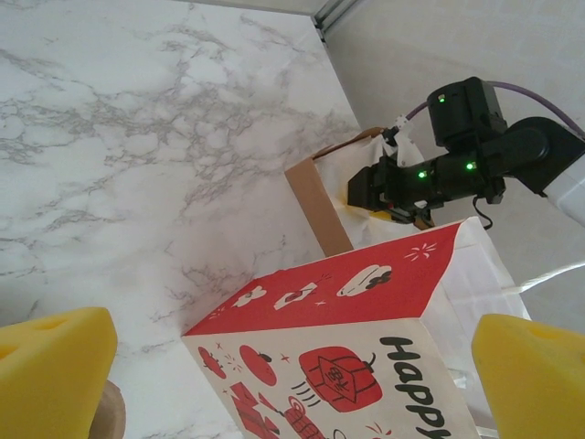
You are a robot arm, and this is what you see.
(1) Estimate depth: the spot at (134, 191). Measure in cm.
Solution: 36.8 cm.
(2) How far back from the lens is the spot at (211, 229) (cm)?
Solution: 41.0 cm.
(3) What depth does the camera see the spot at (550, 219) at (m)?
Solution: 0.550 m.
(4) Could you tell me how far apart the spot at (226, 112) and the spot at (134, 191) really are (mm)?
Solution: 169 mm.
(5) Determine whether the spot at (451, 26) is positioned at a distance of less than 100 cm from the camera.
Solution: Yes.
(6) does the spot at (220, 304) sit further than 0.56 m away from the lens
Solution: No.
